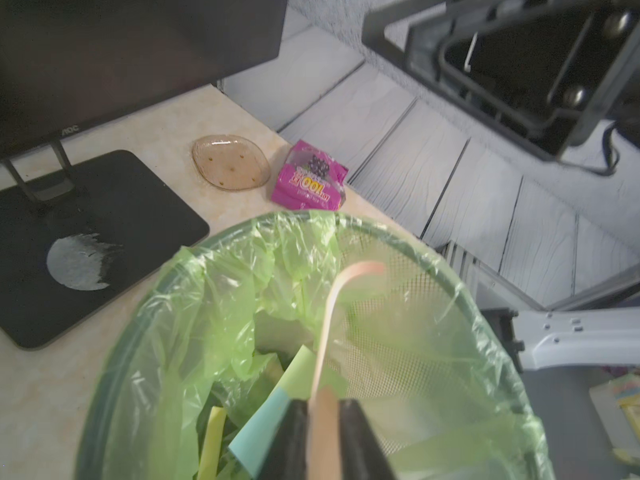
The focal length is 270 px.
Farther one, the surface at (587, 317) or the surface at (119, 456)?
The surface at (587, 317)

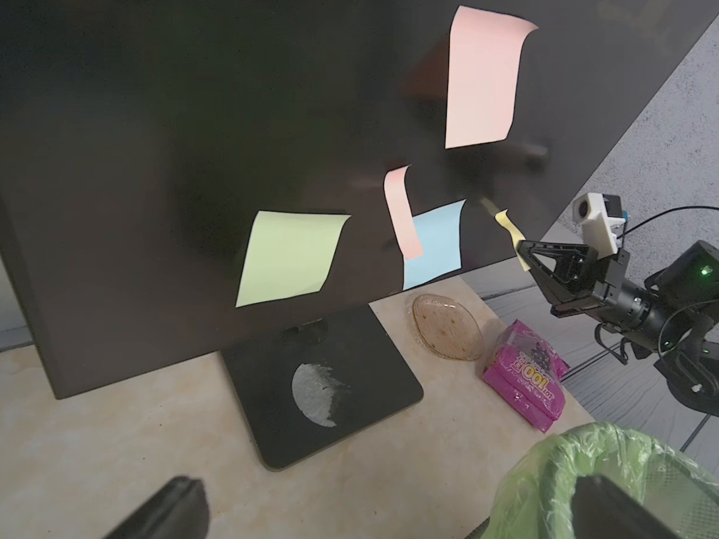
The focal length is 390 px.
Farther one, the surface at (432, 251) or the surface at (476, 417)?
The surface at (476, 417)

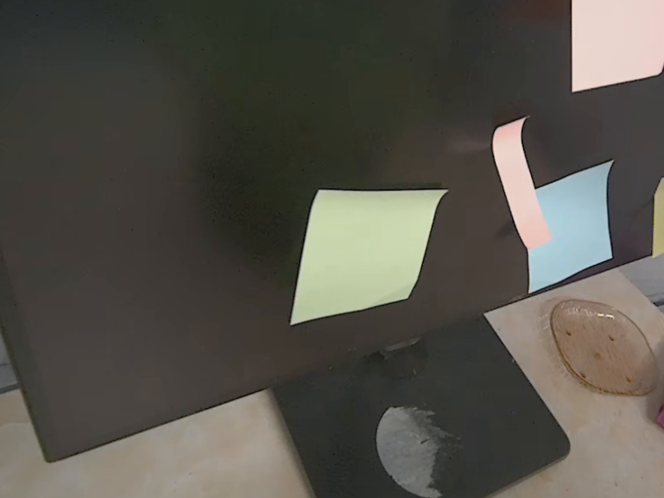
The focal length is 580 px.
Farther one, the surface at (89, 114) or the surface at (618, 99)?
The surface at (618, 99)

